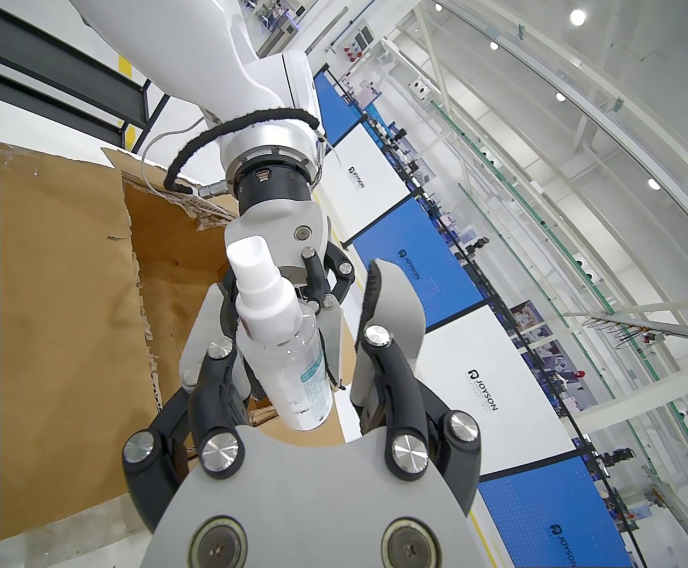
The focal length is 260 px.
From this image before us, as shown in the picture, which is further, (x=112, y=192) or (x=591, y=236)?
(x=591, y=236)

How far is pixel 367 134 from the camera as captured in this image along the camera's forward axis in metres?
3.463

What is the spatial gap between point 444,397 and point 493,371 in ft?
1.805

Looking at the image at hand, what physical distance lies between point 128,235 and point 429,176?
658.1 cm

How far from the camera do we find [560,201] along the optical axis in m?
4.674

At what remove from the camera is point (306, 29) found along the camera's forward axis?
3511 millimetres

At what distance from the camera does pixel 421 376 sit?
2.802 metres

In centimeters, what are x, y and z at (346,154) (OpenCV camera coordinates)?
(32.3, -179.5, 364.0)

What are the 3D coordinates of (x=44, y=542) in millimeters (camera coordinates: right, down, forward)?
(-253, 239, 217)

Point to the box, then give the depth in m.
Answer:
[64, 322], 0.192 m

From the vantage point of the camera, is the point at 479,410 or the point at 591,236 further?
the point at 591,236

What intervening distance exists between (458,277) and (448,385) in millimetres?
1117

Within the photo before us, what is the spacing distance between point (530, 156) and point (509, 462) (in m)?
5.485

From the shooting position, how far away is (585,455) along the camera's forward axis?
1976 mm

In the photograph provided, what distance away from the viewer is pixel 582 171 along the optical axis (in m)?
4.347

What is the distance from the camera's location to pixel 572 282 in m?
4.584

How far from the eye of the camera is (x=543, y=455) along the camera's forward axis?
2134mm

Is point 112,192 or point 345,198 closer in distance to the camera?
point 112,192
